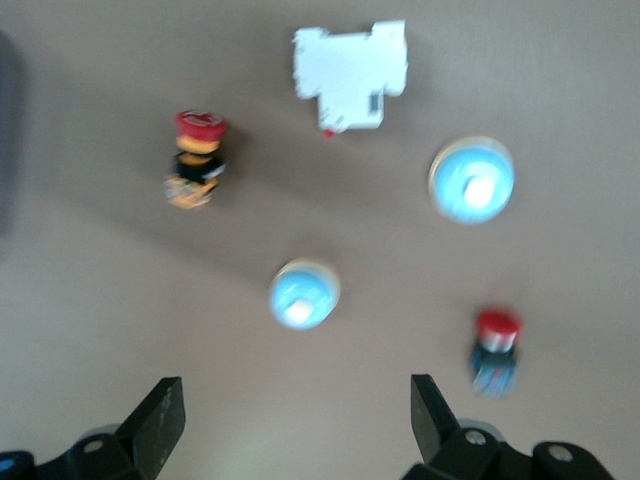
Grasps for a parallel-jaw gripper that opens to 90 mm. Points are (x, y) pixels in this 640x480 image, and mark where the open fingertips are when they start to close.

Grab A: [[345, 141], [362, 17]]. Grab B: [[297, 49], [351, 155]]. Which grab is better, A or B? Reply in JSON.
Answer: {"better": "A", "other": "finger_hits_object"}

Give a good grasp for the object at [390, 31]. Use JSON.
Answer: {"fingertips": [[323, 17], [375, 130]]}

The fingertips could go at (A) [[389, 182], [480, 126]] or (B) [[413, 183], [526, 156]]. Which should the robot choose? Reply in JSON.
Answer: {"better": "B", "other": "slips"}

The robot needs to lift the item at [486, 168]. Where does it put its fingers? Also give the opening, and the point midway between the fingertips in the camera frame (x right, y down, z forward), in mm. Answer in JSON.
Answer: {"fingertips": [[426, 206], [515, 146]], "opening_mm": 81, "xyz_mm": [119, -52, 313]}

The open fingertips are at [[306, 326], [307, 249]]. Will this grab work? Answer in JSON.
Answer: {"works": true}

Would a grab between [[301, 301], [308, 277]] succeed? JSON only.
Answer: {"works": false, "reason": "too_narrow"}

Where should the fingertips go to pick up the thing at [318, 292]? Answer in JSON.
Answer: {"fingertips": [[269, 285], [344, 293]]}

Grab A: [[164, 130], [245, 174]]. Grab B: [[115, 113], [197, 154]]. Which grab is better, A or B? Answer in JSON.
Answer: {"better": "A", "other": "finger_hits_object"}

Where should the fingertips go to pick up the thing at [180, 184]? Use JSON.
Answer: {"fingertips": [[171, 149], [233, 169]]}

